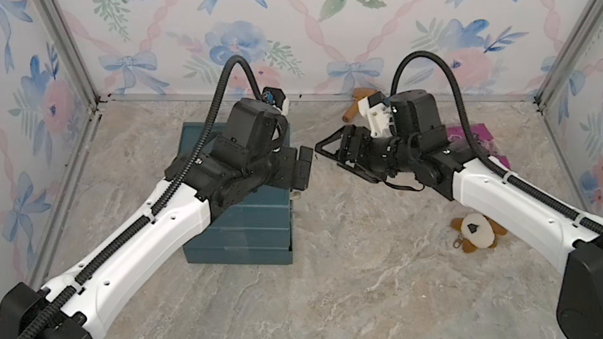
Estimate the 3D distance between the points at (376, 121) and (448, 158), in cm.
19.4
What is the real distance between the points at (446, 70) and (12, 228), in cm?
85.0
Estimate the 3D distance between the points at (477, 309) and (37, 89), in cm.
101.0
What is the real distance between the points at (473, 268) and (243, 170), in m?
0.586
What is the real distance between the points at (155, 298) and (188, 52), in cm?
58.2
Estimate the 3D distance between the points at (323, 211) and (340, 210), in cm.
3.8
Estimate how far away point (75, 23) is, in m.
1.091
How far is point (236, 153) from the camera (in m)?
0.594
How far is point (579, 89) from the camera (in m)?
1.142
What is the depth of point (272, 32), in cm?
112.3
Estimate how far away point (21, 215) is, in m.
0.961
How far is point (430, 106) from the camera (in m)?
0.684
